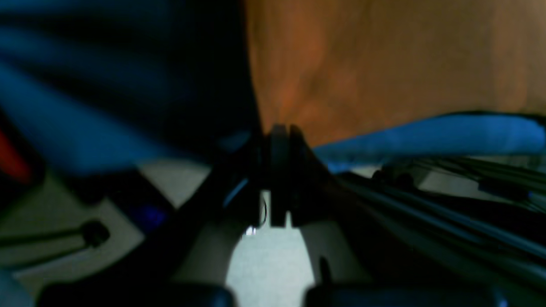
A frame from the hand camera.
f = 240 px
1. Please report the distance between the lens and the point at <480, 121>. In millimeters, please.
Its depth is about 218 mm.
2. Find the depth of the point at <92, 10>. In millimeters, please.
Close to 97 mm.
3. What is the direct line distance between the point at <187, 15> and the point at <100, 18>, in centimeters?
I get 3.5 cm.
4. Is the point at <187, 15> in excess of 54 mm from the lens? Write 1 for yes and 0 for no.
1
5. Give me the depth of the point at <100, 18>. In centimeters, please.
Around 9.9 cm.
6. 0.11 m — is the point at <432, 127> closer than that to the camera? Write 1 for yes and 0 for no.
0
